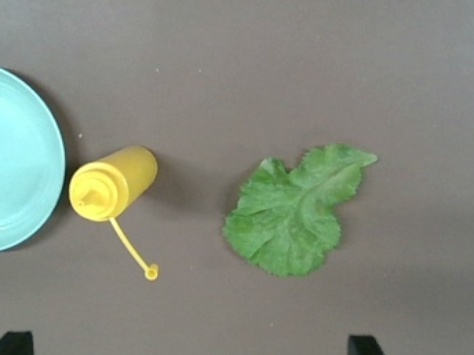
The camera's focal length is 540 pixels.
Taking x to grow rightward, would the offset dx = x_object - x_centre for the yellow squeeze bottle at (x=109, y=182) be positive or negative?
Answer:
negative
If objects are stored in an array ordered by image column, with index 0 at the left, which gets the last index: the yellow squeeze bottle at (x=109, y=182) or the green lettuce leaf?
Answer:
the green lettuce leaf
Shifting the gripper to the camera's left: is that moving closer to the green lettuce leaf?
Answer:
no
